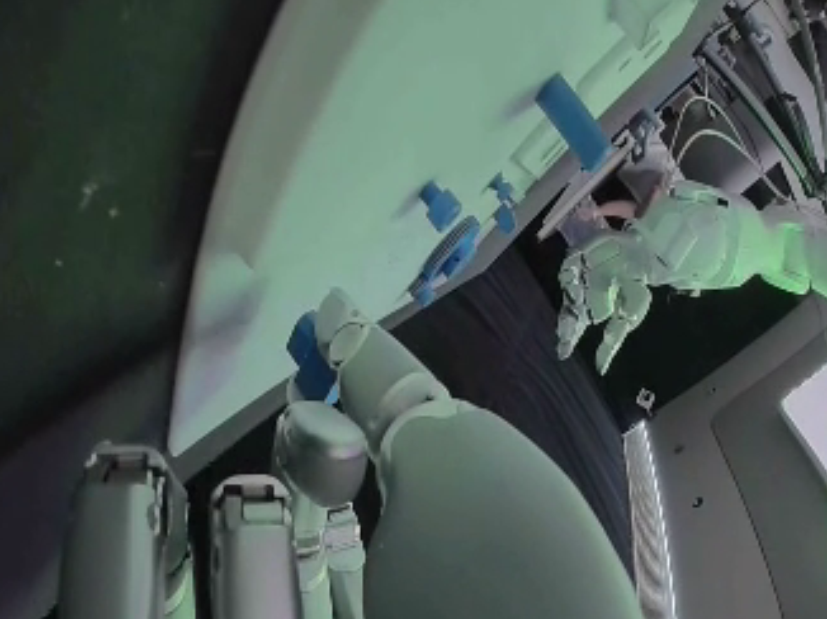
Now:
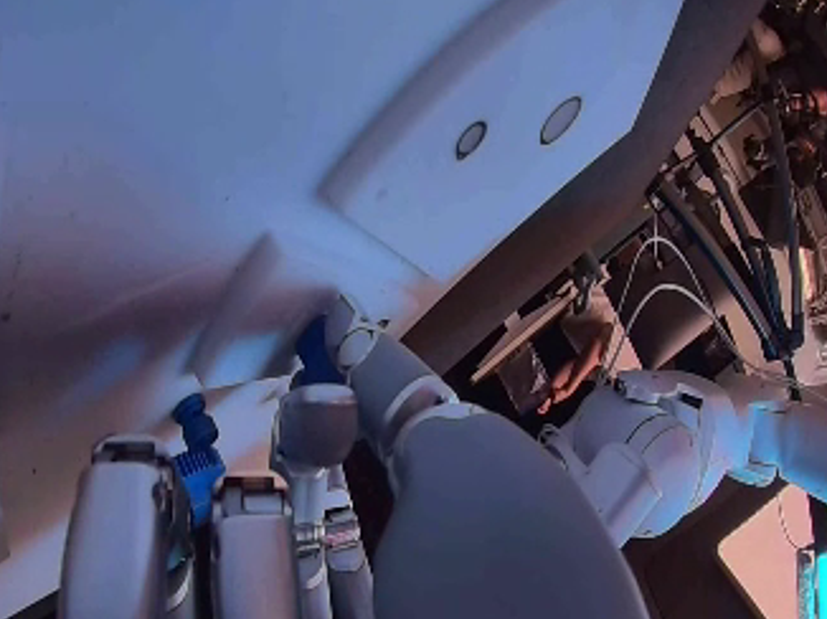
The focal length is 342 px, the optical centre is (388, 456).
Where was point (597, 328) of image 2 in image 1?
[656, 177]
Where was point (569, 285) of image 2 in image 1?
[626, 135]
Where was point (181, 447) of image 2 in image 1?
[475, 207]
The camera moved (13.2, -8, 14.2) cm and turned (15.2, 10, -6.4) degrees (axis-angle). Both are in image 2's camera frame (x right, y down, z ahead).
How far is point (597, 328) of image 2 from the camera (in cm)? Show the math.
Match in image 1: (656, 177)
Lens distortion: too large to triangulate
Estimated depth ≈ 150.9 cm
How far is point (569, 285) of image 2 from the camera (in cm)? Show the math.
Match in image 1: (626, 135)
Lens distortion: too large to triangulate
Estimated depth ≈ 128.6 cm
